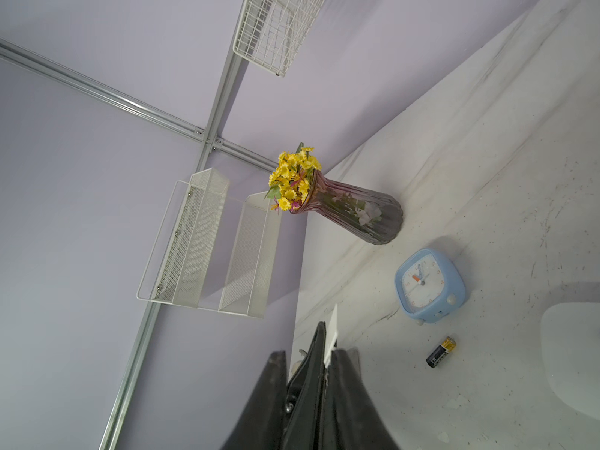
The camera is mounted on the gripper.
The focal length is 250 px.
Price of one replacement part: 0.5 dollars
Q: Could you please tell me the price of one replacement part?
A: 0.5 dollars
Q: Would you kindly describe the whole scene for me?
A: A marbled white surface holds several household items, including a vase of flowers, a small clock and a battery. Behind it is a pale lavender wall with metal rails and white mesh racks. Dark gripper fingers reach in from the bottom edge.
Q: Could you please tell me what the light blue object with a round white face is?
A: A small clock
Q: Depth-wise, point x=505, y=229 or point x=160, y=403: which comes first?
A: point x=505, y=229
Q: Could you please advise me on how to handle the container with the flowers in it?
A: Grip it gently but securely around the body and keep it upright so that it doesn't tip or break.
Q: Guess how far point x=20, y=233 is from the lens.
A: 592 mm
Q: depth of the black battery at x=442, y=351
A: 358 mm
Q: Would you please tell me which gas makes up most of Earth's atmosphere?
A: Nitrogen
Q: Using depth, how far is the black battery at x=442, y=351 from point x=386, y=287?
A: 153 mm
